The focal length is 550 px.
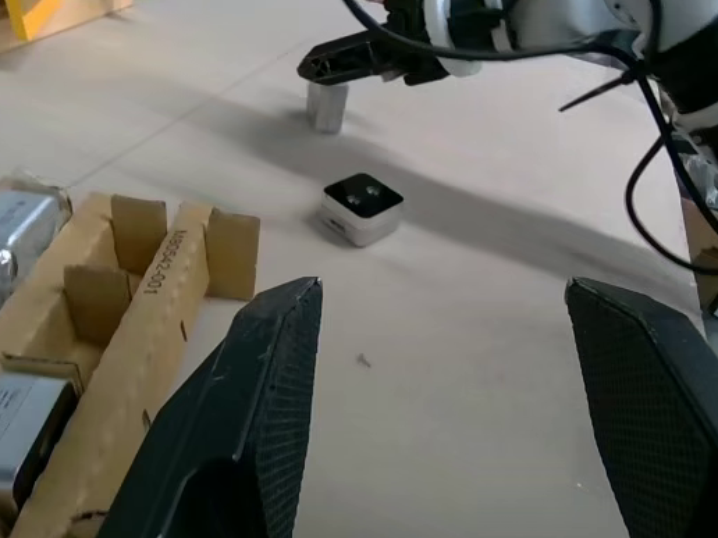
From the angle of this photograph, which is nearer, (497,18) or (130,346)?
(130,346)

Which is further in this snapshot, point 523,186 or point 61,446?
point 523,186

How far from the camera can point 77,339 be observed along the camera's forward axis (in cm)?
24.1

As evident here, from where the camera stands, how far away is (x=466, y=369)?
267 millimetres

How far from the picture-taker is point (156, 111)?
1.350 ft

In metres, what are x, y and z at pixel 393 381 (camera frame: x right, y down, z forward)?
(0.016, 0.052, 0.255)

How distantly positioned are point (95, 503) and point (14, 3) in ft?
1.27

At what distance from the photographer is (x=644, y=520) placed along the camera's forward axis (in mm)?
72

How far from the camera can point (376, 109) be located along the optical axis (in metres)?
0.47

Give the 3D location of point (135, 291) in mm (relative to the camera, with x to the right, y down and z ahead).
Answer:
(-92, 9, 234)

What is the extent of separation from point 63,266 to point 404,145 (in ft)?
0.88

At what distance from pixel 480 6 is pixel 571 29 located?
0.05 meters

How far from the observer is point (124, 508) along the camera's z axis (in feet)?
0.20

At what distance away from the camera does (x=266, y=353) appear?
73 mm

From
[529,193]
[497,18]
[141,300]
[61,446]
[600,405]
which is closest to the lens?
[600,405]

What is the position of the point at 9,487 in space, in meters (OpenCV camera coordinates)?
(-0.096, 0.060, 0.158)

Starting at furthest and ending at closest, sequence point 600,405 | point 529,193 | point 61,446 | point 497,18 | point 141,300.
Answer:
1. point 529,193
2. point 497,18
3. point 141,300
4. point 61,446
5. point 600,405

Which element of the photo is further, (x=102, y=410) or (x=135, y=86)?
(x=135, y=86)

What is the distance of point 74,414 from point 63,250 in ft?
0.29

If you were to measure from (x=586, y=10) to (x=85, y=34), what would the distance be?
1.392 ft

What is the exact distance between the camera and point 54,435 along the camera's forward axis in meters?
0.18

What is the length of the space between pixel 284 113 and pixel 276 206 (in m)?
0.13

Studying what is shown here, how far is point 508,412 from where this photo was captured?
0.820 feet
